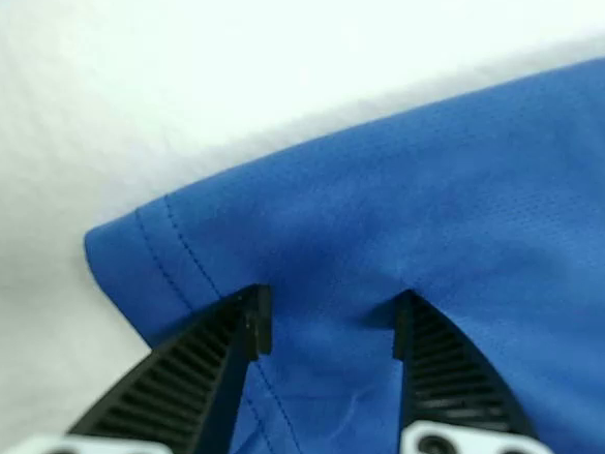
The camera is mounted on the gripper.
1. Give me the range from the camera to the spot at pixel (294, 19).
Around 109 mm
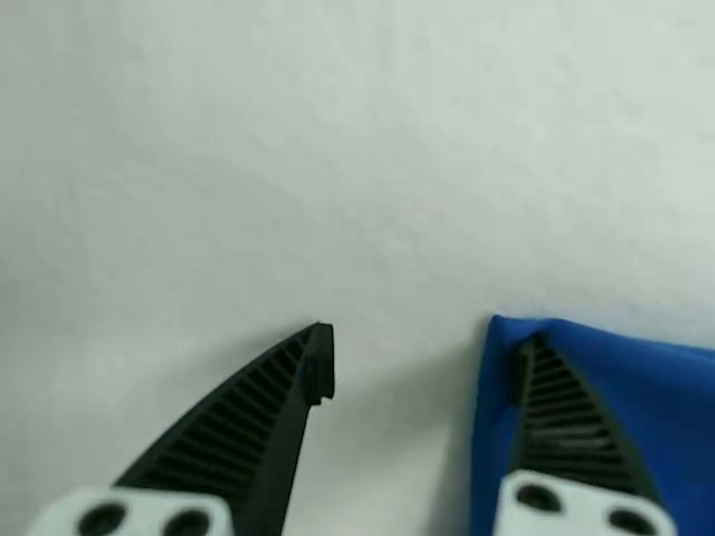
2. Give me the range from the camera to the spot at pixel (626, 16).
Around 120 mm
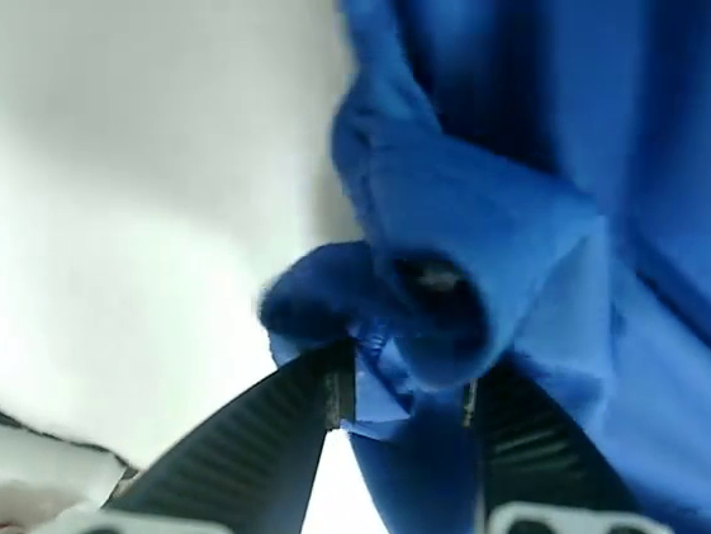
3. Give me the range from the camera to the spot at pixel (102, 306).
Around 162 mm
